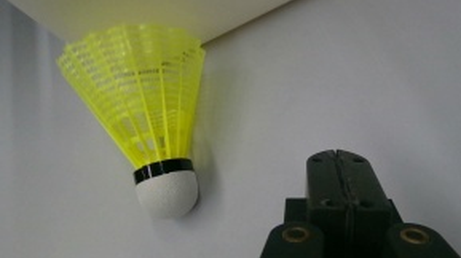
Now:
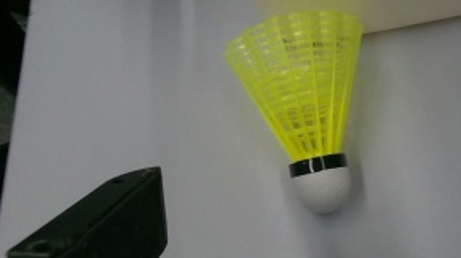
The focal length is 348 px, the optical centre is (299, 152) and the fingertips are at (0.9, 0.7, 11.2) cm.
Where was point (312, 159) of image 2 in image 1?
[150, 165]
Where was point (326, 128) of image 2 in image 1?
[162, 134]
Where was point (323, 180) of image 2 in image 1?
[162, 185]
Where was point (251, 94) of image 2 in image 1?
[90, 108]
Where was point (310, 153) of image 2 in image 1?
[148, 159]
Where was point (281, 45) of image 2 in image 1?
[103, 58]
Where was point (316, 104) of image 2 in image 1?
[146, 111]
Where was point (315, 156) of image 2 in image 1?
[152, 162]
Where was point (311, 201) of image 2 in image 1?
[151, 207]
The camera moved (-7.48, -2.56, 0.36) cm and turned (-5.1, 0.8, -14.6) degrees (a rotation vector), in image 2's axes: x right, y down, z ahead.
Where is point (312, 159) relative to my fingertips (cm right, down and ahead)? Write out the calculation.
Match in image 1: (150, 165)
Lens distortion: small
Corrected for the turn = (150, 165) rotated by (5.1, -0.8, 14.6) degrees = (149, 95)
Shift in x = 149 - 312 = -163 px
Pixels from centre = 149 - 299 = -150 px
Depth = (focal length * move right - pixels from centre * move ahead) / shift = (348 * (-7.48) - (-150) * 0.36) / (-163) = (-2603.04 - (-54)) / (-163) = -2549.04 / (-163) = 15.6 cm
Right of the camera = (x - centre x) * depth / focal length = (312 - 299) * 15.6 / 348 = 0.6 cm
Down from the camera = (y - centre y) * depth / focal length = (159 - 152) * 15.6 / 348 = 0.3 cm
From the fingertips = (right, down, depth) - fingertips = (0.6, 0.3, 15.6) - (0.9, 0.7, 11.2) = (-0.3, -0.4, 4.4) cm
Would closing now pinch that exact spot? no
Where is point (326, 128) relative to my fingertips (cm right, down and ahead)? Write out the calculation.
Match in image 1: (162, 134)
Lens distortion: small
Corrected for the turn = (162, 134) rotated by (5.1, -0.8, 14.6) degrees = (168, 67)
Shift in x = 168 - 326 = -158 px
Pixels from centre = 168 - 299 = -131 px
Depth = (focal length * move right - pixels from centre * move ahead) / shift = (348 * (-7.48) - (-131) * 0.36) / (-158) = (-2603.04 - (-47.16)) / (-158) = -2555.88 / (-158) = 16.2 cm
Right of the camera = (x - centre x) * depth / focal length = (326 - 299) * 16.2 / 348 = 1.3 cm
Down from the camera = (y - centre y) * depth / focal length = (128 - 152) * 16.2 / 348 = -1.1 cm
From the fingertips = (right, down, depth) - fingertips = (1.3, -1.1, 16.2) - (0.9, 0.7, 11.2) = (0.4, -1.8, 5.0) cm
Would closing now pinch that exact spot? no
